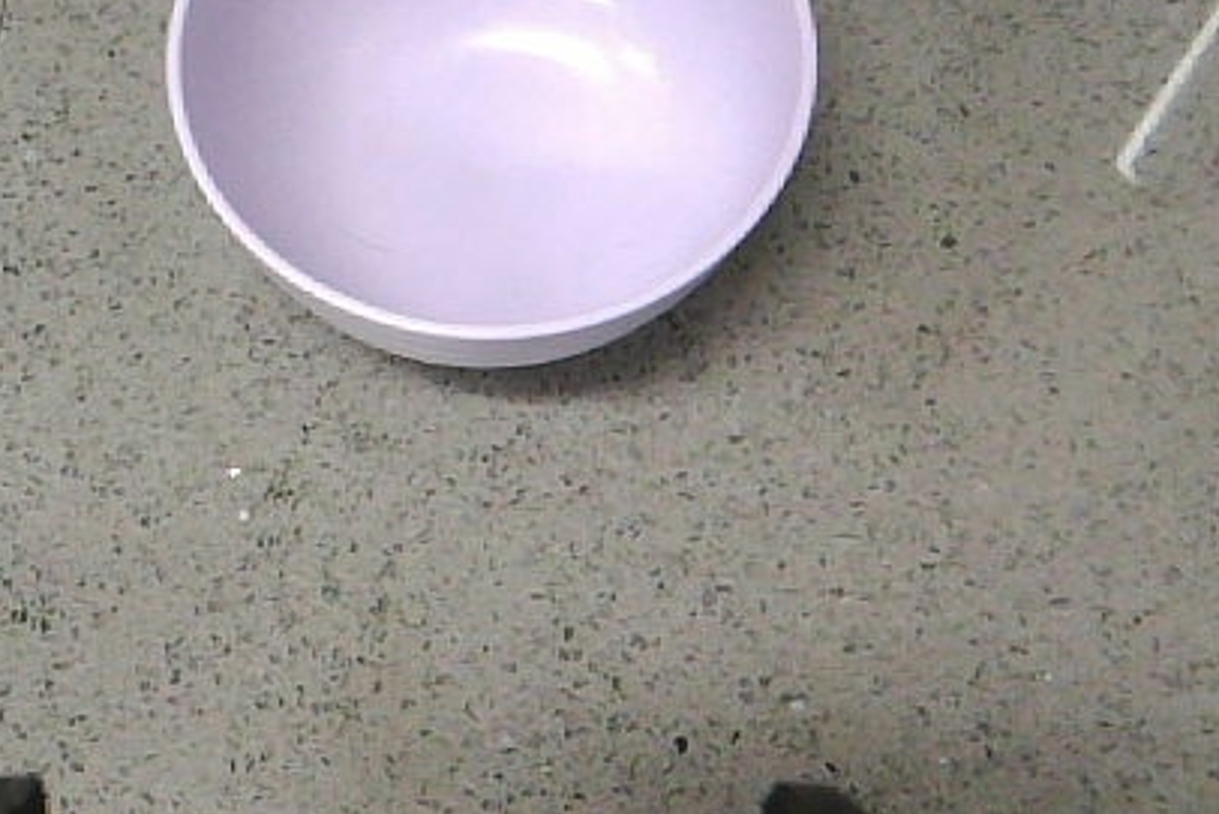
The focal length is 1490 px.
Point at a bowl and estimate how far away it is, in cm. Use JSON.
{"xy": [493, 85], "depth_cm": 36.0}
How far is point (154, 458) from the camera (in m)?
0.343
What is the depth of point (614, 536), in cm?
33.4
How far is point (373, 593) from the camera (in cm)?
33.0
